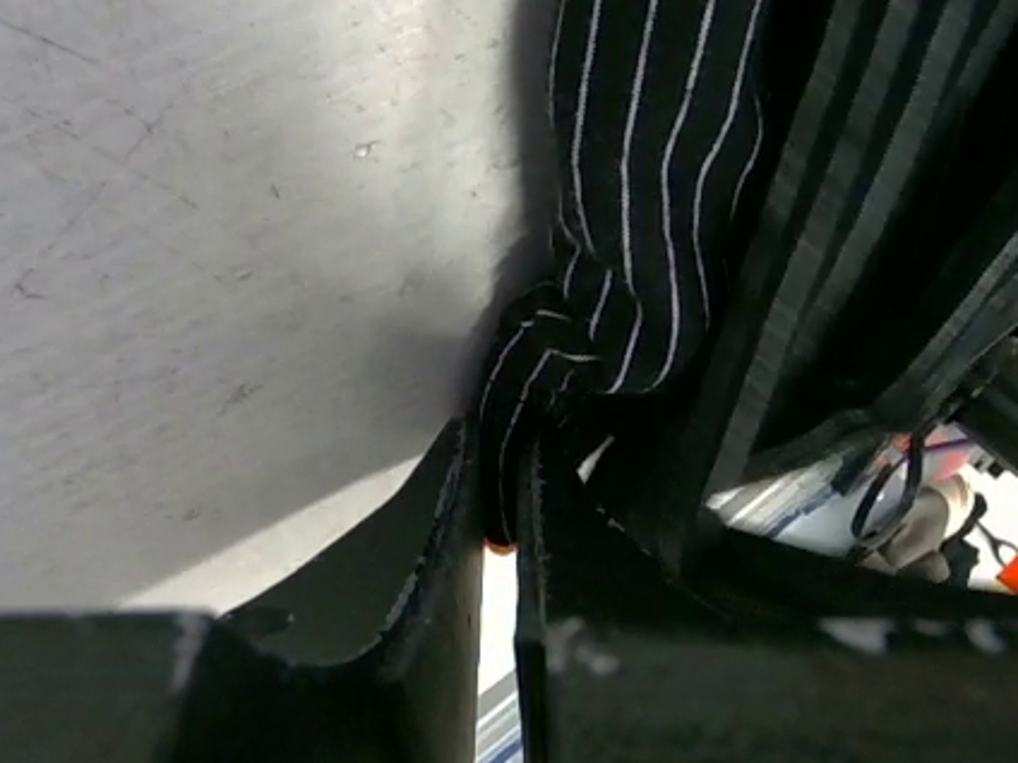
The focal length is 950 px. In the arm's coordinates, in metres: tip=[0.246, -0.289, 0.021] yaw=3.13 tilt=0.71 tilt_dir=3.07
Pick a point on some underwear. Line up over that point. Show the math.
Underwear: at (836, 29)
Spot straight below the gripper: (483, 406)
Gap right in the picture: about 0.031 m
Gap up in the picture: about 0.070 m
Picture right, in the arm's axes = (cos(yaw), sin(yaw)) = (cos(3.13), sin(3.13)) = (-1.000, 0.012)
Picture up, in the arm's axes = (-sin(yaw), cos(yaw)) = (-0.012, -1.000)
Move = gap right * picture right + gap up * picture up = 0.031 * (-1.000, 0.012) + 0.070 * (-0.012, -1.000) = (-0.032, -0.070) m
Goal = tip + move = (0.246, -0.289) + (-0.032, -0.070) = (0.214, -0.359) m
Distance to move = sqrt((-0.032)^2 + (-0.070)^2) = 0.077 m
Lined up already (within 0.02 m)? 0.077 >= 0.02, so no
